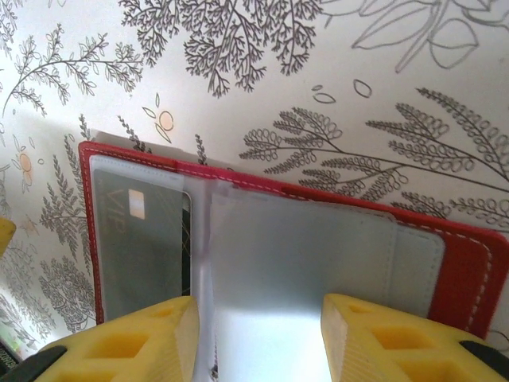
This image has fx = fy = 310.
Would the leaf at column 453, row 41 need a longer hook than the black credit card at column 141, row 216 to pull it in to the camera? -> No.
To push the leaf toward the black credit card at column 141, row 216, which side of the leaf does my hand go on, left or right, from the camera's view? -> Right.
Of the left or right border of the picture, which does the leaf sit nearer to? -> Right.
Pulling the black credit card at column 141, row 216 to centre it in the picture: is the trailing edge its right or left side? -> Left.
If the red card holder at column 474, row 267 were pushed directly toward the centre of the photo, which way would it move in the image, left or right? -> Left.
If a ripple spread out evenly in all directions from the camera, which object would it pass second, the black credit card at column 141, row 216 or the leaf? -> The black credit card.
